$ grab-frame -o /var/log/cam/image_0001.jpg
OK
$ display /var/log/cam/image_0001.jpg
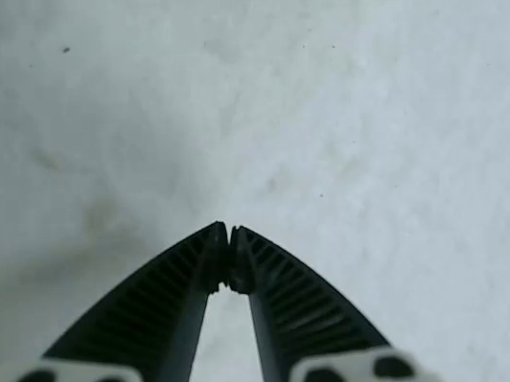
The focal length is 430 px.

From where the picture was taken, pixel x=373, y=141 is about 194 millimetres away.
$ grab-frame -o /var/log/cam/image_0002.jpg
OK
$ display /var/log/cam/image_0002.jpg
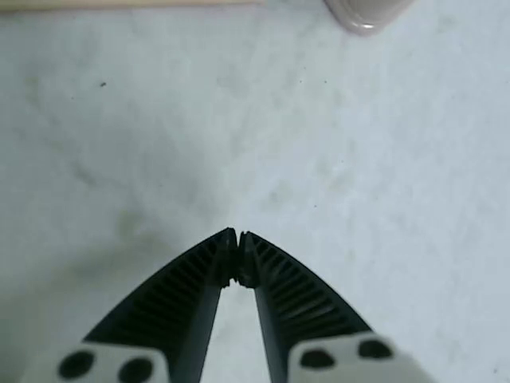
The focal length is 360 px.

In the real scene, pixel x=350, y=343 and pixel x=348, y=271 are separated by 118 millimetres, point to point.
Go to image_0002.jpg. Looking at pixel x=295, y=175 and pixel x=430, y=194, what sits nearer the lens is pixel x=295, y=175.
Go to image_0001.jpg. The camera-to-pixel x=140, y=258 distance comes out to 155 millimetres.
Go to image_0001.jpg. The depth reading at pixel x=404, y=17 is 201 millimetres.
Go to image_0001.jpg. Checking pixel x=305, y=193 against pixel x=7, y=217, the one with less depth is pixel x=7, y=217.
